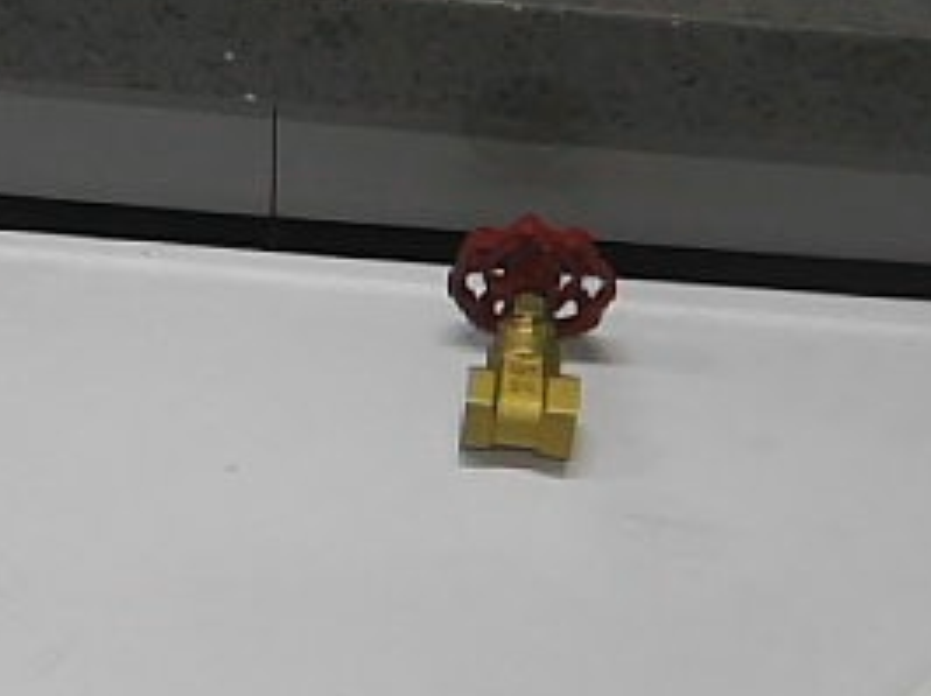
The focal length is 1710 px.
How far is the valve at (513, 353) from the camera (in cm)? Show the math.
Real size ~ 7.1 cm
Opposite edges: (489, 444), (548, 224)
Apparent size = sqrt((548 - 489)**2 + (444 - 224)**2) = 228 px
Depth = focal length * real size / apparent size = 1710 * 7.1 / 228 = 53.2 cm
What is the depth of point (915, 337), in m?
0.573
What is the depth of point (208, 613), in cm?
46.1
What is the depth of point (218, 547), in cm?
48.1
